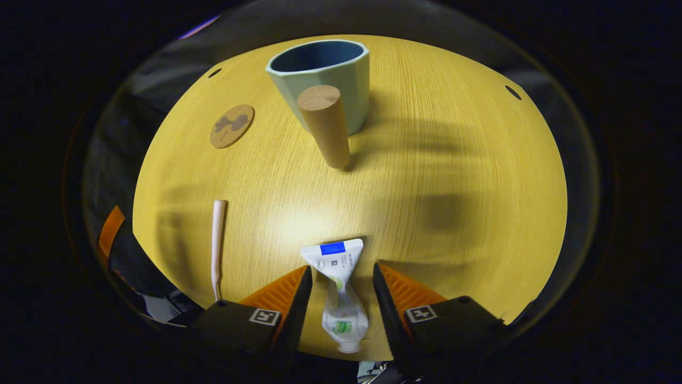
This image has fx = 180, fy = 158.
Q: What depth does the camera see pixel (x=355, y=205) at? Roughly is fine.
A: about 16 cm
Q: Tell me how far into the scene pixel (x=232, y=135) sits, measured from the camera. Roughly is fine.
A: about 20 cm
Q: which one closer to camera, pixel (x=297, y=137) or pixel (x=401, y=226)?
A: pixel (x=401, y=226)
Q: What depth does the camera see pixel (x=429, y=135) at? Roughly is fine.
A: about 17 cm
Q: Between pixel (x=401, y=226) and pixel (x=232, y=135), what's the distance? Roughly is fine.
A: about 26 cm
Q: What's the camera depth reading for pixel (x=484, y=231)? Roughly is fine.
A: about 14 cm
